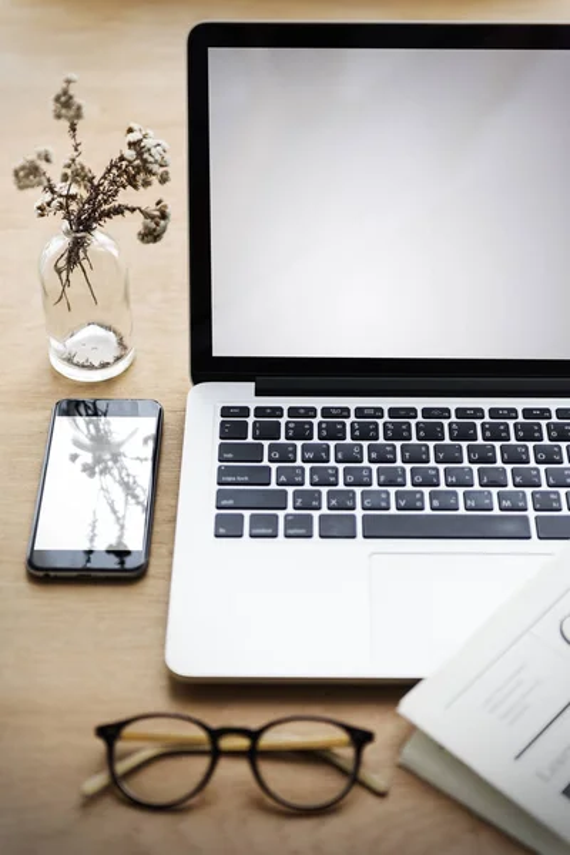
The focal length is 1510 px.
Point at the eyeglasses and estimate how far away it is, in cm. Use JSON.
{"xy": [270, 753], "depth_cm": 78.4}
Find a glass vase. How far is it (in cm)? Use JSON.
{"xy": [86, 305], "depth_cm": 93.8}
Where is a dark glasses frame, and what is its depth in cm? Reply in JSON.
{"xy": [218, 750], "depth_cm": 77.3}
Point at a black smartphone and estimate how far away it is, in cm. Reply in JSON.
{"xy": [97, 490], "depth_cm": 88.1}
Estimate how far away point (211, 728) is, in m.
0.774
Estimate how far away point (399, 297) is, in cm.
88.2
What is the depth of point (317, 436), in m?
0.890
